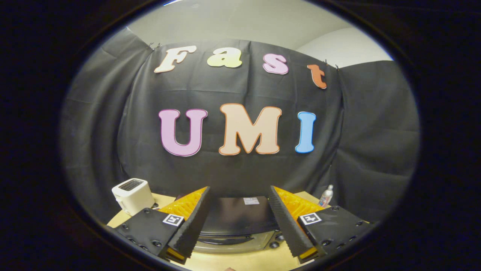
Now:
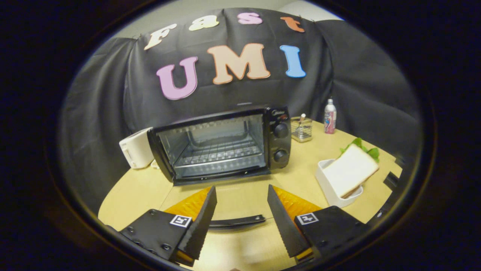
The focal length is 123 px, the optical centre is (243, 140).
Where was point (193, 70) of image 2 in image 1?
[199, 128]
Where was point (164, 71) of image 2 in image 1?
[168, 116]
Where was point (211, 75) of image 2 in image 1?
[218, 141]
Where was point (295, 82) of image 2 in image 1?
[301, 157]
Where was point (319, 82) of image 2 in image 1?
[324, 155]
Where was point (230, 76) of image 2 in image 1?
[238, 149]
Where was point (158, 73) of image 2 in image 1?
[160, 114]
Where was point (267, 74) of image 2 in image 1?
[276, 150]
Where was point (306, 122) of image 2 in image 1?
hidden
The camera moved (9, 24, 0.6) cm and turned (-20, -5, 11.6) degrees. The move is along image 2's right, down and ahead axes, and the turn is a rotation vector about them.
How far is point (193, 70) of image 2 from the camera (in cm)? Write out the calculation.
Match in image 1: (199, 128)
Lens distortion: too large to triangulate
Depth ≈ 58.3 cm
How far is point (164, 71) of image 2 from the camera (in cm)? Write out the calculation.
Match in image 1: (168, 116)
Lens distortion: too large to triangulate
Depth ≈ 55.2 cm
